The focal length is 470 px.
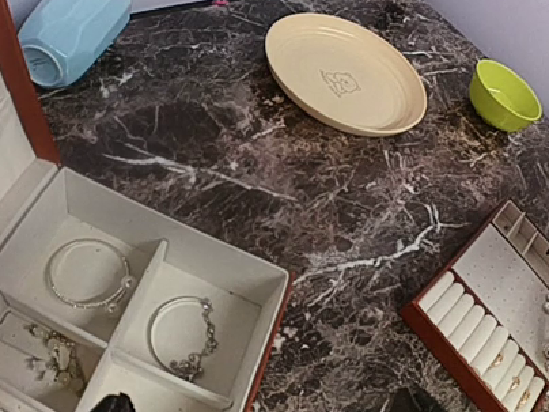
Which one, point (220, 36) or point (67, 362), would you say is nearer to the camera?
point (67, 362)

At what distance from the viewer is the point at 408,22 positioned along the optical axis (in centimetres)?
68.2

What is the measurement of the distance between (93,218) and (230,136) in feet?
0.528

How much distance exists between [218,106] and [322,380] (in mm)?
269

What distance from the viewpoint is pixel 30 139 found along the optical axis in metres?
0.269

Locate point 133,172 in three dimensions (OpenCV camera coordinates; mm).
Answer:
(-116, -27, 373)

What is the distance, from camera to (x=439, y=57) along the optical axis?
0.648 metres

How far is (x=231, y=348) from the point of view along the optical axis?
31.3 cm

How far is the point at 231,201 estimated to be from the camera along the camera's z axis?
0.389 m

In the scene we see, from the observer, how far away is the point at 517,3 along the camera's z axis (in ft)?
2.284

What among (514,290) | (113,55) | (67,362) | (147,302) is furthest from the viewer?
(113,55)

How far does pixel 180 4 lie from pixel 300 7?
0.167 m

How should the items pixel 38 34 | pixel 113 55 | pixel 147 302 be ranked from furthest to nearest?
1. pixel 113 55
2. pixel 38 34
3. pixel 147 302

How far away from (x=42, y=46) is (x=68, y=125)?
0.074m

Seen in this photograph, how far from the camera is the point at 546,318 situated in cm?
39.5

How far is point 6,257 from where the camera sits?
251 millimetres

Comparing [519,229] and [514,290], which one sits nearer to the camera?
[514,290]

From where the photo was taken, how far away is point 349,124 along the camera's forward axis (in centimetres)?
45.2

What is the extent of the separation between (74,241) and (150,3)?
33.6cm

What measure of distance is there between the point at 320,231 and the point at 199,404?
18.1 centimetres

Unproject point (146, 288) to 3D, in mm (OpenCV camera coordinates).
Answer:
(-85, 56, 301)

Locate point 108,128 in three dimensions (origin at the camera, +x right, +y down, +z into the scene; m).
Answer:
(-0.147, -0.067, 0.389)
